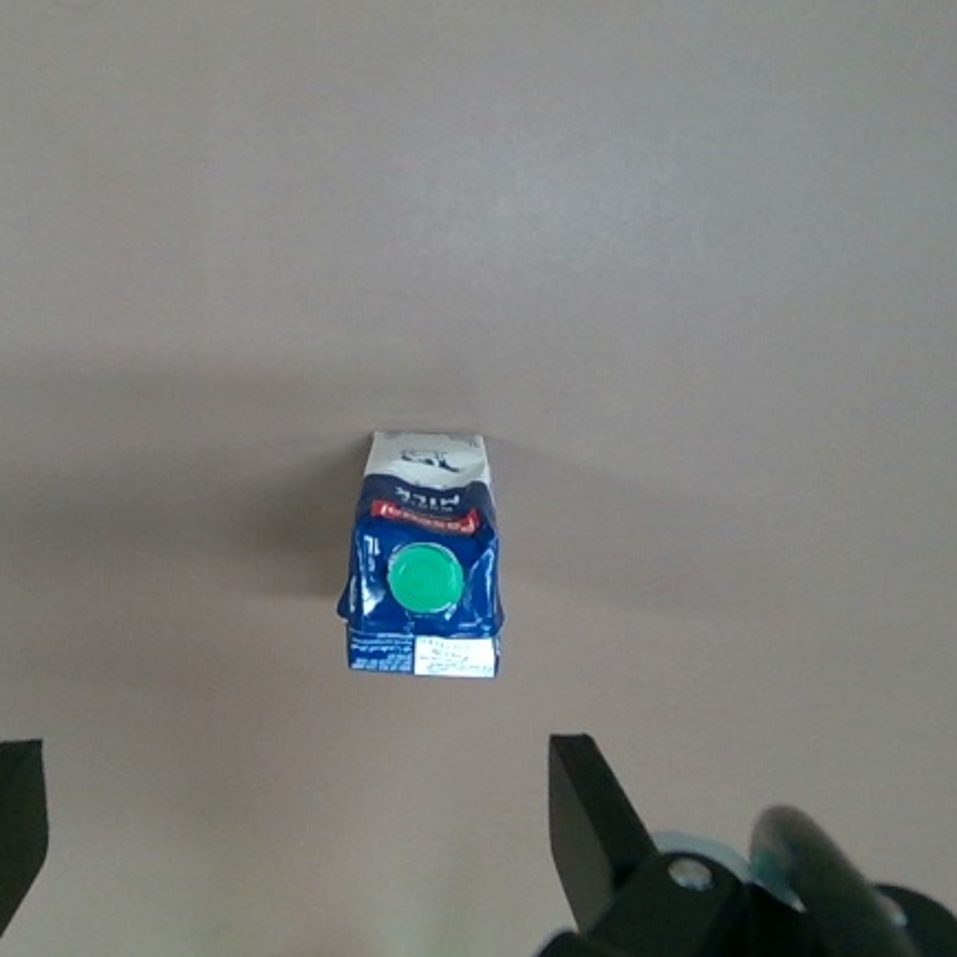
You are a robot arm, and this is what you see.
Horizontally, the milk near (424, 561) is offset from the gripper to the right.
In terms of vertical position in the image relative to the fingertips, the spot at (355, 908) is further down.
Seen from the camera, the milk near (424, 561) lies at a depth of 39.4 centimetres.
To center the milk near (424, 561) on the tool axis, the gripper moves 4.5 centimetres to the right and 2.3 centimetres down.
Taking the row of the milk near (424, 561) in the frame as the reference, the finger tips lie below it.
